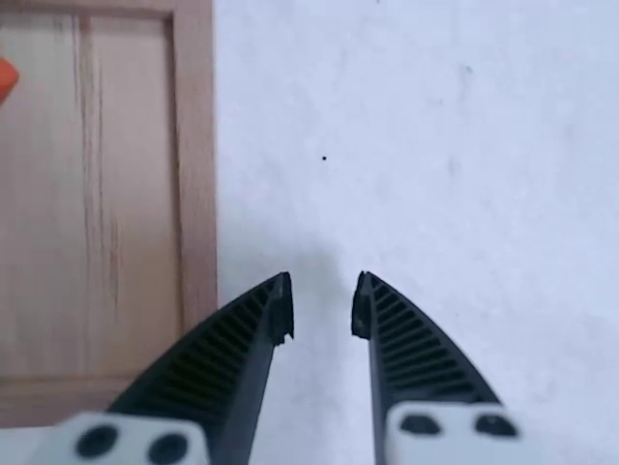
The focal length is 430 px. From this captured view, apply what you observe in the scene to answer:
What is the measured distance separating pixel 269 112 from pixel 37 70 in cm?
6.4

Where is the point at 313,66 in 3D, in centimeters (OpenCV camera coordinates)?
(-0.2, -4.9, 12.8)

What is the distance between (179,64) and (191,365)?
0.082 m

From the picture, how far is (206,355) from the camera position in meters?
0.097

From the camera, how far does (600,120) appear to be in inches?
5.55

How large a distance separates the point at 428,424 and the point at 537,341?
92 mm

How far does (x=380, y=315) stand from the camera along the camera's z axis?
0.353 ft

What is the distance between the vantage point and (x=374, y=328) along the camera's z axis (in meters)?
0.104

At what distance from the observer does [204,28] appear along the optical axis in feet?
0.402

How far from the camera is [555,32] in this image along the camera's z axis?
0.447 ft

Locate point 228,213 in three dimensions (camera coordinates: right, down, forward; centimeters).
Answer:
(-2.8, -0.6, 13.1)

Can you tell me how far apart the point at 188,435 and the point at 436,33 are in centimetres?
12.5

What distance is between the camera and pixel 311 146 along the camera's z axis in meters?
0.131

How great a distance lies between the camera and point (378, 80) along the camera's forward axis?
0.132 meters

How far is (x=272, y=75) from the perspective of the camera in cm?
12.7

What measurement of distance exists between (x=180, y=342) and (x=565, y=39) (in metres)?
0.143

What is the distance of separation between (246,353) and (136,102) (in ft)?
0.253

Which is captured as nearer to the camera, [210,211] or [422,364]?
[422,364]

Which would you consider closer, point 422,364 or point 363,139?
point 422,364

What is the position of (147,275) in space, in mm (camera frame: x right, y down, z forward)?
(-51, 13, 130)

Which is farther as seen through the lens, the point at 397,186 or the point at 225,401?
the point at 397,186
